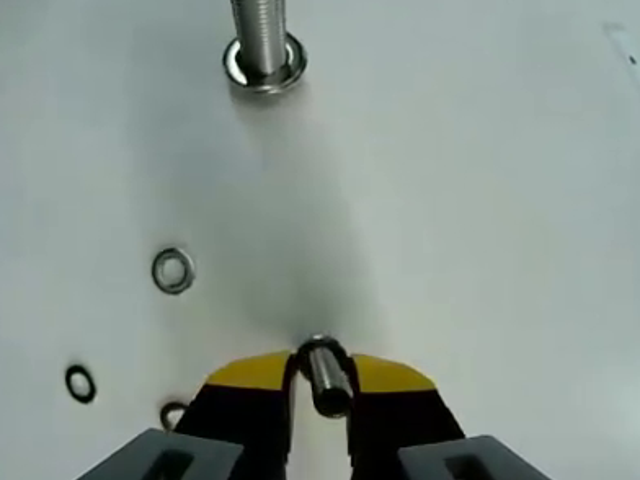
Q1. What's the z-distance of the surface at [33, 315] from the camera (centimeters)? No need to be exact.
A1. 12

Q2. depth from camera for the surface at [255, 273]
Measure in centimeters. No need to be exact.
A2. 14

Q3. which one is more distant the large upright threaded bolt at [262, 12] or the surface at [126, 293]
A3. surface at [126, 293]

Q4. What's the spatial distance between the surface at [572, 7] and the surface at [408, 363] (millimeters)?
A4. 302

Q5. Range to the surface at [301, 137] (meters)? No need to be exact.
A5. 0.15

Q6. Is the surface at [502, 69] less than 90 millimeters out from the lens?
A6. no

